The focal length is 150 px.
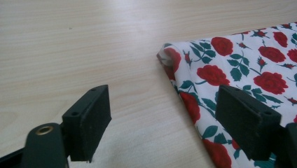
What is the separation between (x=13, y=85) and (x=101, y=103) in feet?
0.450

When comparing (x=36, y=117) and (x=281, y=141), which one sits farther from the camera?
(x=36, y=117)

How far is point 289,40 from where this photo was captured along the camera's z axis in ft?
0.763

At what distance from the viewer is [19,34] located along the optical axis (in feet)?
0.675

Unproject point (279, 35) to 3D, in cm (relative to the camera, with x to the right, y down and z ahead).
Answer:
(20.2, -7.5, 23.2)

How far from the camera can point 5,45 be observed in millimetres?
192

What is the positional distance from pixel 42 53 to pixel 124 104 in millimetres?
128

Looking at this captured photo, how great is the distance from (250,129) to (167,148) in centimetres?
7.8

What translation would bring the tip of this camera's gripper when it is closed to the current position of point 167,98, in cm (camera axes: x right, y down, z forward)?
(1.1, 0.9, 5.0)

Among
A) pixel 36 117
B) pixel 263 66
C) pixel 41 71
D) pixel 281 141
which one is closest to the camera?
pixel 281 141

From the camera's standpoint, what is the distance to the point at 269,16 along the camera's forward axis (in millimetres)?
297

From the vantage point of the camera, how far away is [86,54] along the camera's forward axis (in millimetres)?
193

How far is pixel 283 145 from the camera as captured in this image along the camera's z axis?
0.193 feet

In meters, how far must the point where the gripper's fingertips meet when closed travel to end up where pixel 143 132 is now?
0.047

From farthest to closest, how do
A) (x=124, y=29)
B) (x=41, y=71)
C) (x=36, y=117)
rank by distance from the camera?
(x=124, y=29) > (x=41, y=71) > (x=36, y=117)

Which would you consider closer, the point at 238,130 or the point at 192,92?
the point at 238,130

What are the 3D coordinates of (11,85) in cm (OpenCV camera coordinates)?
(-14.4, 0.2, 15.8)

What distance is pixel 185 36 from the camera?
0.235m

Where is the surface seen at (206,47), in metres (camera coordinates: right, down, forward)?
(0.072, -0.045, 0.186)

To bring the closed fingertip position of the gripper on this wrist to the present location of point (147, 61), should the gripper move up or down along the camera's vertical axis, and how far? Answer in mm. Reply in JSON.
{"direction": "up", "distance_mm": 37}

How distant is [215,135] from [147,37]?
159 mm

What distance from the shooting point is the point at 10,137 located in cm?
12.8

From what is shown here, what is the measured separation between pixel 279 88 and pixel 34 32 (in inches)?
12.82

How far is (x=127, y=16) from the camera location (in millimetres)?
254

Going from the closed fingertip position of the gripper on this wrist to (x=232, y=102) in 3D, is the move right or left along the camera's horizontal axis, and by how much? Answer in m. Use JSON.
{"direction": "right", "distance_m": 0.036}

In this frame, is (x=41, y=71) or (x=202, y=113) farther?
(x=41, y=71)

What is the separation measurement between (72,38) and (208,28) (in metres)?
0.211
